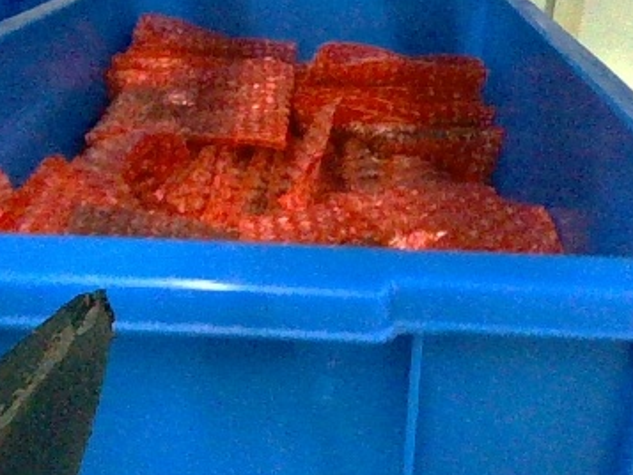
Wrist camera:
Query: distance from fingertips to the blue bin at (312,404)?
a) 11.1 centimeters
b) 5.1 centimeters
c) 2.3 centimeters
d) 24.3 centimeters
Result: a)
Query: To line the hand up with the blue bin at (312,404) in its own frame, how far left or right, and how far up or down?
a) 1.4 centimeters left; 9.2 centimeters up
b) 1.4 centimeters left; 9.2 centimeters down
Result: b)
